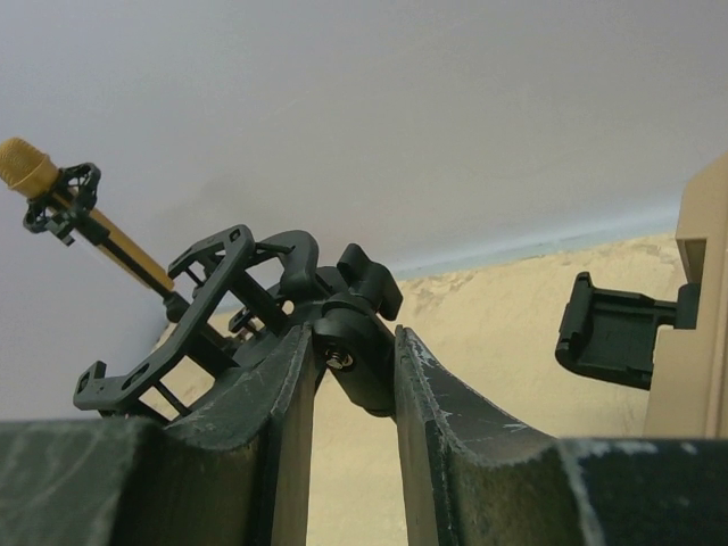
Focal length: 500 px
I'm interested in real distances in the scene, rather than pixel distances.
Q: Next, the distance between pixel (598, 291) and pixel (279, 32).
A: 35.7 centimeters
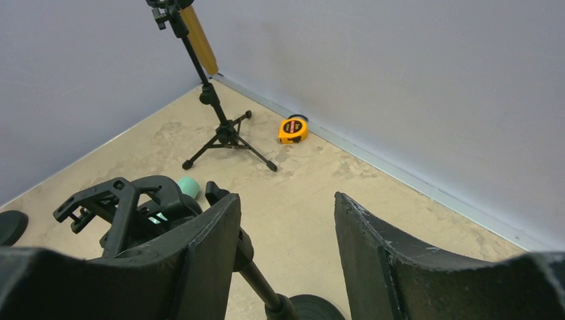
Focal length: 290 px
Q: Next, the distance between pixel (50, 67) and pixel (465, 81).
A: 80.0 centimeters
